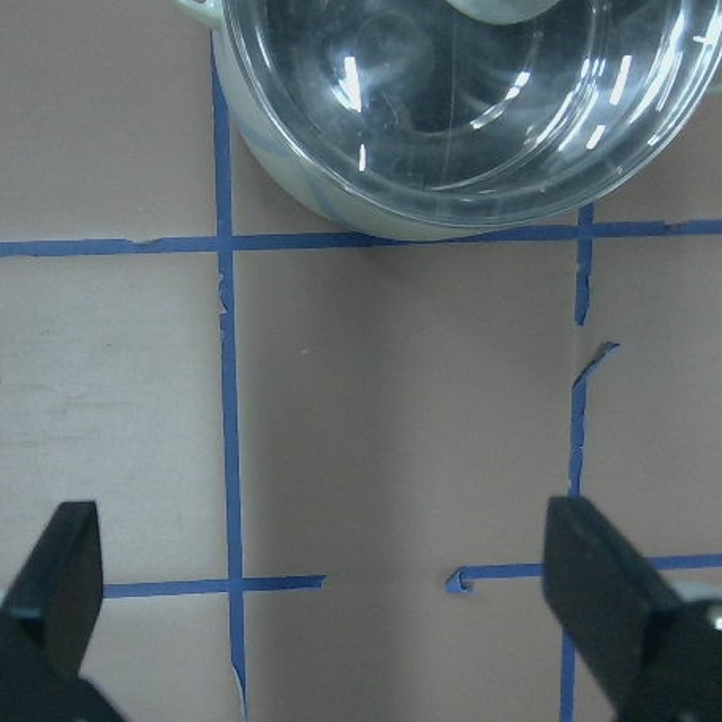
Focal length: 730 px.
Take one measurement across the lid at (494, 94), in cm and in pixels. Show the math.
Real span ~ 21.6 cm
Edge pixels: (255, 94), (702, 94)
Apparent span = 702 - 255 = 447 px
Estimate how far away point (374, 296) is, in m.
0.488
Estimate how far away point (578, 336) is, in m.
0.497
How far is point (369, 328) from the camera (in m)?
0.489
